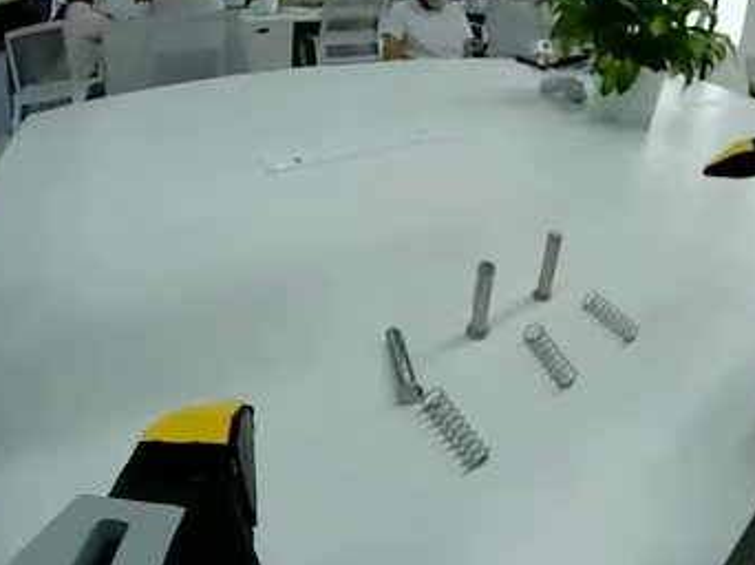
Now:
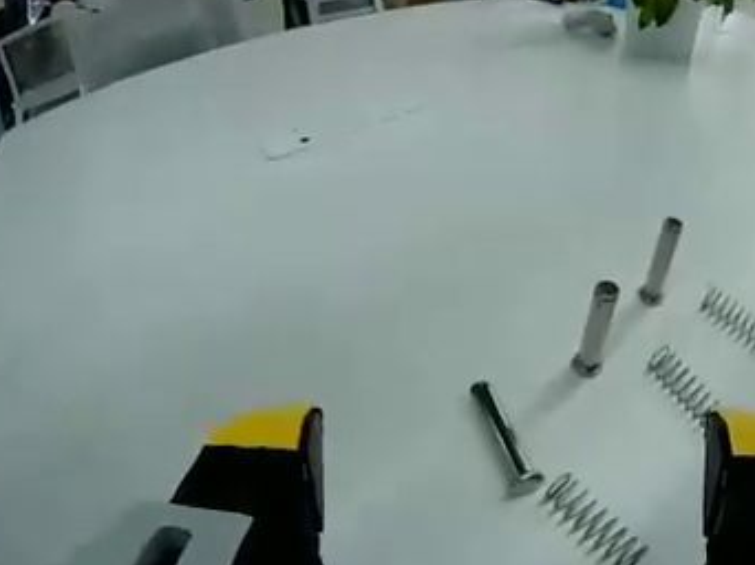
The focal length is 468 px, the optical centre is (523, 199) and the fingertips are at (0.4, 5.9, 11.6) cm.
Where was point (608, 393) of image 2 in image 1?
[489, 353]
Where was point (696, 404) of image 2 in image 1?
[557, 370]
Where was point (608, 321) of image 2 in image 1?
[488, 295]
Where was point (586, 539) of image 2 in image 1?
[447, 440]
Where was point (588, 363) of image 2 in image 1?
[476, 329]
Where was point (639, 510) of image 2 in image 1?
[496, 433]
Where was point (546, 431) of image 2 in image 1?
[434, 366]
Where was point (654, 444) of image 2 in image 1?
[515, 390]
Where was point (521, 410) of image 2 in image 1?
[418, 351]
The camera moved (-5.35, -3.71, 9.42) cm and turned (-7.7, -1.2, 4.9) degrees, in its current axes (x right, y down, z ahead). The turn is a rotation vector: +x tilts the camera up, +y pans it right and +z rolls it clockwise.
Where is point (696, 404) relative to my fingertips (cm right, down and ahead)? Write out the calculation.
In image 1: (557, 370)
Lens distortion: too large to triangulate
Depth ≈ 21.9 cm
Right of the camera ≈ 9.2 cm
Down from the camera ≈ 10.9 cm
Offset = (right, down, depth) - fingertips = (9.2, 10.9, 21.9) - (0.4, 5.9, 11.6) = (8.8, 5.0, 10.3) cm
Would the fingertips close on that exact spot? no
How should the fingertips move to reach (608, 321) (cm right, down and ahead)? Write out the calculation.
In image 1: (488, 295)
Lens distortion: small
Without the rotation = (488, 295) rotated by (7.7, 1.2, -4.9) degrees = (504, 233)
Shift in x = 504 - 608 = -104 px
Pixels from centre = 504 - 523 = -19 px
Depth = (focal length * move right - pixels from centre * move ahead) / shift = (468 * (-5.35) - (-19) * 9.42) / (-104) = (-2503.8 - (-178.98)) / (-104) = -2324.82 / (-104) = 22.4 cm
Right of the camera ≈ 4.2 cm
Down from the camera ≈ 6.0 cm
Offset = (right, down, depth) - fingertips = (4.2, 6.0, 22.4) - (0.4, 5.9, 11.6) = (3.8, 0.1, 10.8) cm
Would the fingertips close on that exact spot? no
